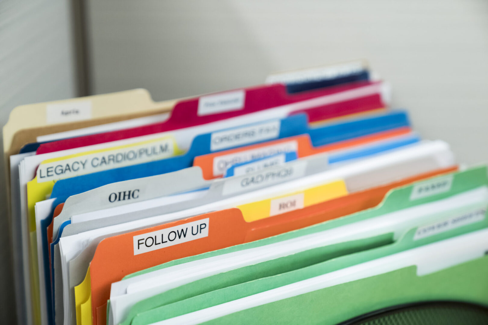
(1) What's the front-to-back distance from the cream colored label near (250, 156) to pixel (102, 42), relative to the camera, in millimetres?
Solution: Roughly 94 millimetres
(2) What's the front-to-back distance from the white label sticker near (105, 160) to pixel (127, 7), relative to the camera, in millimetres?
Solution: Roughly 114 millimetres
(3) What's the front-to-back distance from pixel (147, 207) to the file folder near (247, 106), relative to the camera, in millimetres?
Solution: Roughly 89 millimetres
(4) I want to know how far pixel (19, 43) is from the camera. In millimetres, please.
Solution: Roughly 505 millimetres
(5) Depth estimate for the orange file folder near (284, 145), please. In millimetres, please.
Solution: Roughly 505 millimetres
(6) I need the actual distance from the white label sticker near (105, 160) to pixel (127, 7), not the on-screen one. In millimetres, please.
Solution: Roughly 179 millimetres
